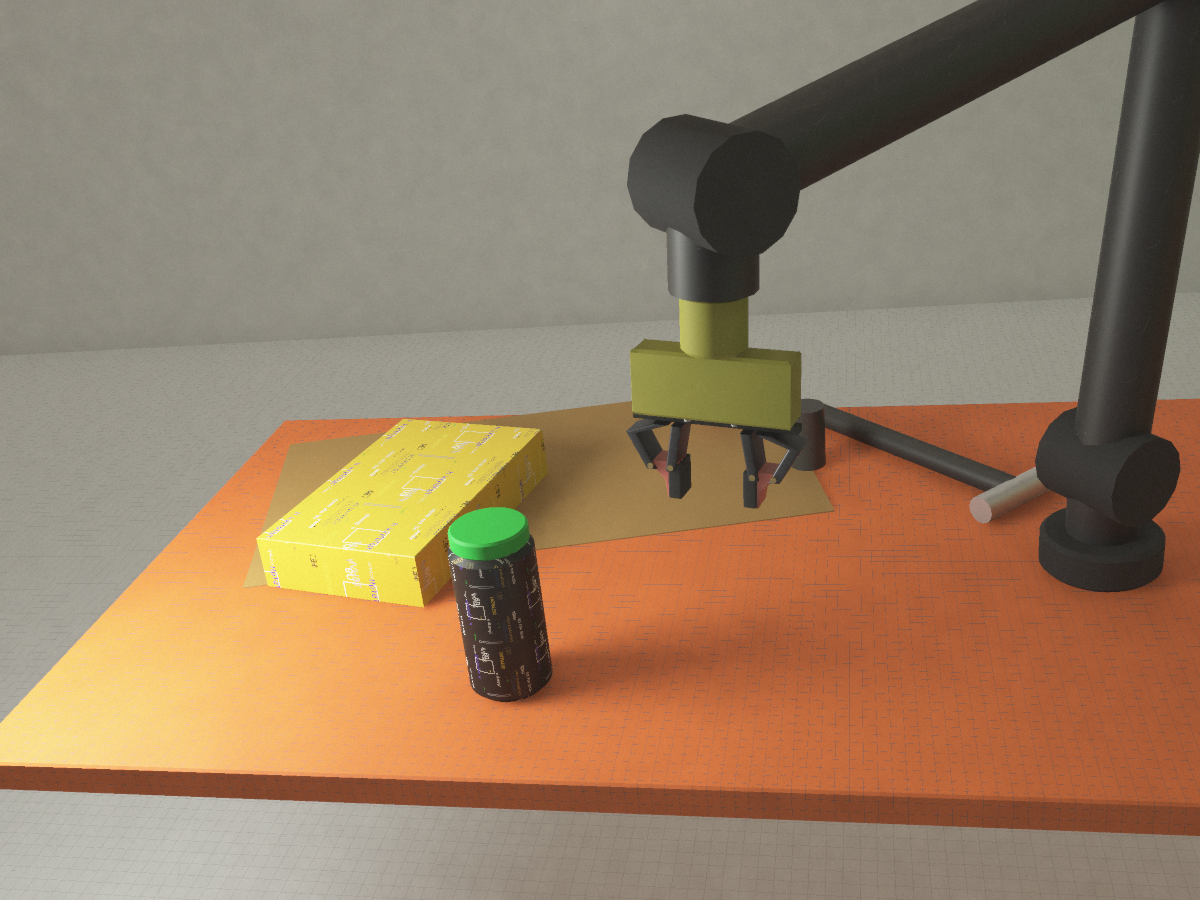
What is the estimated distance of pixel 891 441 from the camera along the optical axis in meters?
1.37

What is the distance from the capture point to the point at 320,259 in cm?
386.0

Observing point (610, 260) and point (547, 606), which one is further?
point (610, 260)

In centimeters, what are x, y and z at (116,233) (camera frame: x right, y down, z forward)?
(-146.5, -65.6, 390.8)

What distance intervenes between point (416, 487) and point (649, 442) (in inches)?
17.41

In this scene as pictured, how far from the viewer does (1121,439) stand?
3.498 feet

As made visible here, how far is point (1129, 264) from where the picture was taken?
1.02 meters

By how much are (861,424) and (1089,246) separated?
245.1 cm

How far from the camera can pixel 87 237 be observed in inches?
154.58

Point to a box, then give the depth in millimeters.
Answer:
(400,510), 1261 millimeters

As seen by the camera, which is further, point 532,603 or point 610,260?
point 610,260

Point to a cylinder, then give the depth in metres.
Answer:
(816, 436), 1.353 metres

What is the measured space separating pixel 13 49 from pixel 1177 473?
3.59 meters

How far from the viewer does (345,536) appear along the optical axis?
122.3 cm

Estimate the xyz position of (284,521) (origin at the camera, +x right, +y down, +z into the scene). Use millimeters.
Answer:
(-309, 70, 1265)

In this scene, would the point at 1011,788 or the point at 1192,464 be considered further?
the point at 1192,464

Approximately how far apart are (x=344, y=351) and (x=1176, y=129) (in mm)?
3110

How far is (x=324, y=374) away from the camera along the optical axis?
368.2 centimetres

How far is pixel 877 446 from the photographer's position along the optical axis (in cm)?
138.9
